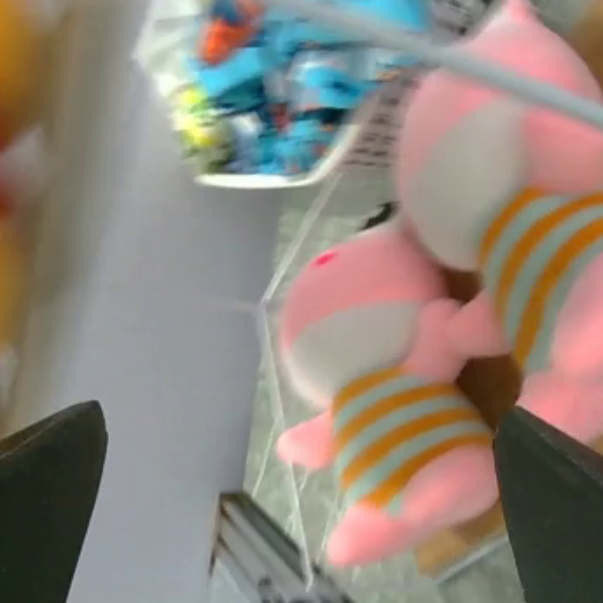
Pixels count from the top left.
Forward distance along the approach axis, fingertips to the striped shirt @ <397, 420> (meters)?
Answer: Around 0.10 meters
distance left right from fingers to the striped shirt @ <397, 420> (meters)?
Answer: Right by 0.04 meters
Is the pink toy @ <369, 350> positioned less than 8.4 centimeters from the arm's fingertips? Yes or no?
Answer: No
